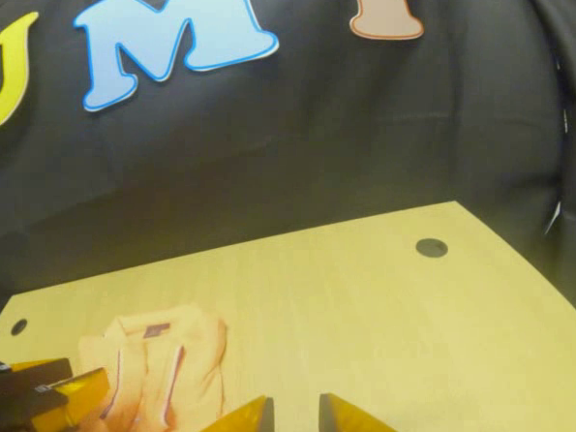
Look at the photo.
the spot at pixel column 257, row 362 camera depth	33.1 centimetres
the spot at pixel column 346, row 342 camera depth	33.8 centimetres
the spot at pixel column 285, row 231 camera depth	62.6 centimetres
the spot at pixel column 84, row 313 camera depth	47.9 centimetres
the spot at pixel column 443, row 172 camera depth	59.3 centimetres
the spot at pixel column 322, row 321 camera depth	38.1 centimetres
